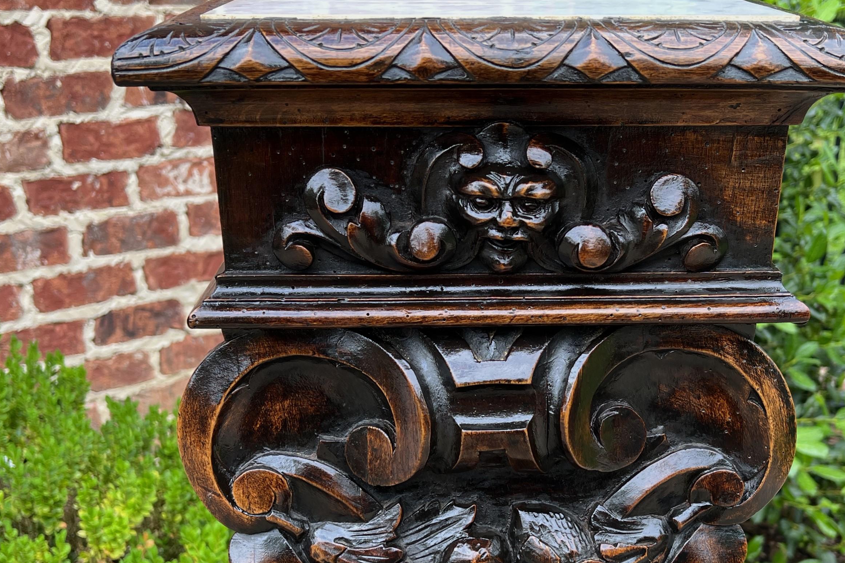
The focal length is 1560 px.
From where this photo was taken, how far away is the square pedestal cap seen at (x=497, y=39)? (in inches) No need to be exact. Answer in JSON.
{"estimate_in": 26}

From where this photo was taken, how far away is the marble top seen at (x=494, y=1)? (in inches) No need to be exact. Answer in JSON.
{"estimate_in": 32}

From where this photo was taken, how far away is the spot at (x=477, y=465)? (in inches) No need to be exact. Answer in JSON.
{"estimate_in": 30}

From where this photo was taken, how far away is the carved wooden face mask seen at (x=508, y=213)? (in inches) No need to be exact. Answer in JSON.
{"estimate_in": 28}

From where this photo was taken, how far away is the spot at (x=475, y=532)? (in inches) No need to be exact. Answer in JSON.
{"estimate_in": 31}

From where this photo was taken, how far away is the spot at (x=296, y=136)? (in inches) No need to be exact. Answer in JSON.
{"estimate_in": 28}

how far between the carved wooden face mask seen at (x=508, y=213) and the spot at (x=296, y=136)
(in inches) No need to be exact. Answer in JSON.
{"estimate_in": 4}

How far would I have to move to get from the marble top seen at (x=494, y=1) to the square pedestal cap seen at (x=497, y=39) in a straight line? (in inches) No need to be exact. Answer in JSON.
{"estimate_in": 6}

